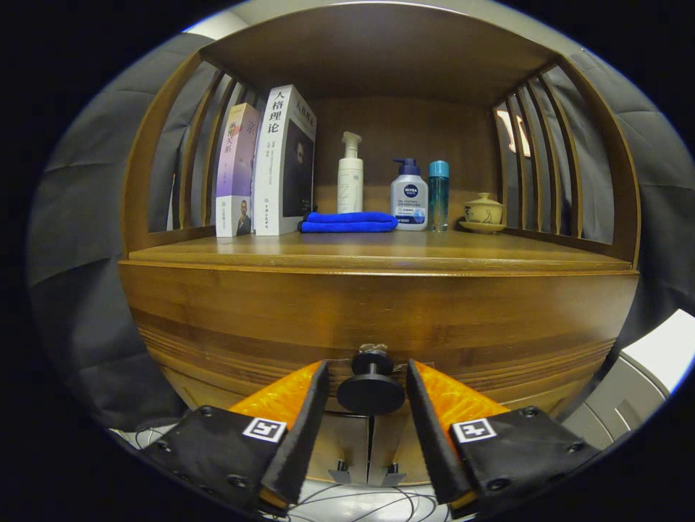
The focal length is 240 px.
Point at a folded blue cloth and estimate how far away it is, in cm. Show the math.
Pixel: (348, 222)
Opposite edges: (301, 222), (397, 222)
Span in pixels = 397 − 301 = 96 px
Physical span ≈ 13.4 cm
Depth = focal length × physical span / span in pixels = 240 × 13.4 / 96 = 33.5 cm
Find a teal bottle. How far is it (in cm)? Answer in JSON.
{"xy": [439, 193], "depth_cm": 37.4}
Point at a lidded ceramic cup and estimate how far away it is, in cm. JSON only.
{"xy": [483, 212], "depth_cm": 36.8}
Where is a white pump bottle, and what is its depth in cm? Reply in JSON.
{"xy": [350, 177], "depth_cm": 35.6}
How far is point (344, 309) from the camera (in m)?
0.14
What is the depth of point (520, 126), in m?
0.30
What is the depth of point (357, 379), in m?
0.11
